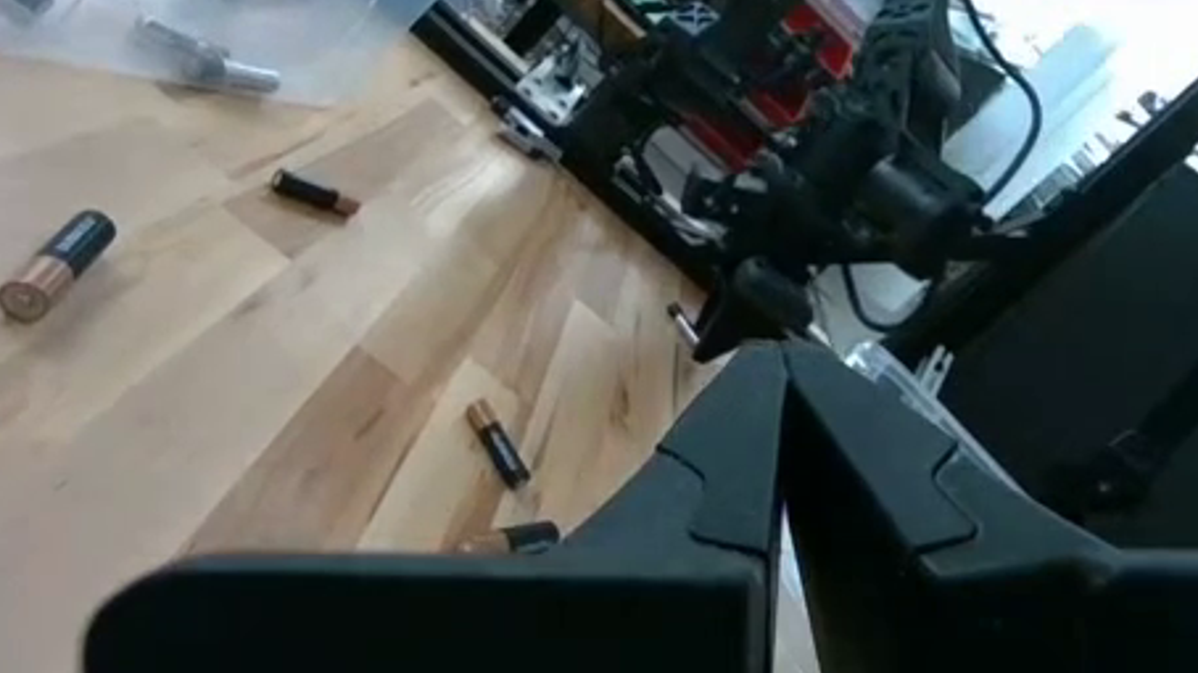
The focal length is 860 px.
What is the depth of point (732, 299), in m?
0.599
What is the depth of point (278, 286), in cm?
36.7
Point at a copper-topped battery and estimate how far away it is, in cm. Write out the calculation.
Position in the image: (59, 267)
Endpoints: (7, 316), (108, 215)
Size in pixels = √((108 − 7)² + (316 − 215)²) = 143 px
Real size ≈ 4.8 cm
Distance = focal length × real size ÷ size in pixels = 860 × 4.8 ÷ 143 = 28.9 cm
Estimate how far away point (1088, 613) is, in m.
0.039
